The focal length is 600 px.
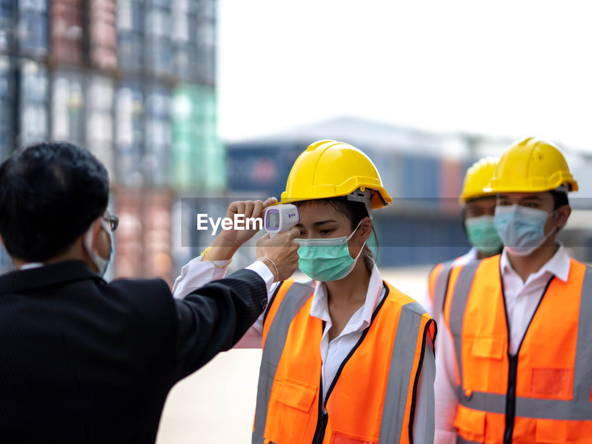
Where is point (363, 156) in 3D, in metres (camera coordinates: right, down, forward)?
(0.25, -0.25, 2.28)

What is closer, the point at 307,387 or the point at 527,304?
the point at 307,387

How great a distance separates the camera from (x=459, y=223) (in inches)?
1254

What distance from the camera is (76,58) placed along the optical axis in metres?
13.9

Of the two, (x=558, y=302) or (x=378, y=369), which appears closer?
(x=378, y=369)

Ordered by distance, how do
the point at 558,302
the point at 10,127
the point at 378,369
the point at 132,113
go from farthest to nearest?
the point at 132,113
the point at 10,127
the point at 558,302
the point at 378,369

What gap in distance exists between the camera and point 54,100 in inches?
526

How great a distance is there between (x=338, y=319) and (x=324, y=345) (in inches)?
5.2

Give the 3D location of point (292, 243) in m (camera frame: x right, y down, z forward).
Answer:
(-0.01, 0.07, 1.93)

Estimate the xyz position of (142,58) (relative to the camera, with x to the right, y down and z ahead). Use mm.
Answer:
(-3896, -4146, 15135)

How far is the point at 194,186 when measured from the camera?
53.0 feet

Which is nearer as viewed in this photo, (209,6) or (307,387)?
(307,387)

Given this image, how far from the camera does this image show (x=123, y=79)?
48.3 ft

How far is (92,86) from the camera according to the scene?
14.0 m

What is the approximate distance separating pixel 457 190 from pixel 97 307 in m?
30.4

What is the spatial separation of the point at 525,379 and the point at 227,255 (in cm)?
142

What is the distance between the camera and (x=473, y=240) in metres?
4.05

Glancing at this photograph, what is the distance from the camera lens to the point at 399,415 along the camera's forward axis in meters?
1.94

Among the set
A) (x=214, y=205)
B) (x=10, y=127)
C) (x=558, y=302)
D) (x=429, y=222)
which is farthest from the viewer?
(x=429, y=222)

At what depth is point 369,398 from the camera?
199 centimetres

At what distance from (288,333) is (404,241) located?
28.8 m

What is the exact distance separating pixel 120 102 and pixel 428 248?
16.3m

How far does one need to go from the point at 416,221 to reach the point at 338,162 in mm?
27212
